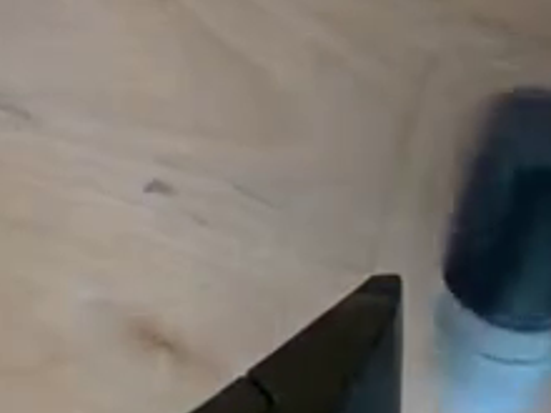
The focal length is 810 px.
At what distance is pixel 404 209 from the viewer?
0.357 feet

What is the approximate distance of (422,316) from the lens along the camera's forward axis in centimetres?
11.6

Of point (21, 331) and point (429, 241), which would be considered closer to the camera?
point (429, 241)

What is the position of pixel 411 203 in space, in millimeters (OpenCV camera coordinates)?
(18, 0, 108)

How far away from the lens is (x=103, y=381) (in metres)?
0.158

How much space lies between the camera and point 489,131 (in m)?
0.097

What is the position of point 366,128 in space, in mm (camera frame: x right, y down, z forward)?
(12, -10, 105)

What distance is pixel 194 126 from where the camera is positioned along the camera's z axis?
0.388ft

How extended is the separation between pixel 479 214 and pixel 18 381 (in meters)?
0.106

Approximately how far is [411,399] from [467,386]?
11 millimetres

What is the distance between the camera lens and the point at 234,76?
111 mm

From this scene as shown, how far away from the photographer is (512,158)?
0.314 ft

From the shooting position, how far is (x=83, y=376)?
16.0cm

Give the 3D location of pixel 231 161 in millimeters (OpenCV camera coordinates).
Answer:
(-6, -6, 118)

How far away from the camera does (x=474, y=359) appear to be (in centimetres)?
11.3

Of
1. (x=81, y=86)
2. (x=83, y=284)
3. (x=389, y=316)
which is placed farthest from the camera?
(x=83, y=284)

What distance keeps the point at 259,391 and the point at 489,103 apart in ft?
0.148

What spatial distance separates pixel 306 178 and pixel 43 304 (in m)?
0.063

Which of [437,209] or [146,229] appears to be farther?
[146,229]

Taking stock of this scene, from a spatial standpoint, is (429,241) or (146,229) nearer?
(429,241)

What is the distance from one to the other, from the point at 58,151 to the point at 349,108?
0.051 m

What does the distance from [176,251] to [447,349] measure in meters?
0.045

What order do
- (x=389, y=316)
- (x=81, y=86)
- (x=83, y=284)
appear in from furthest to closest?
(x=83, y=284)
(x=81, y=86)
(x=389, y=316)
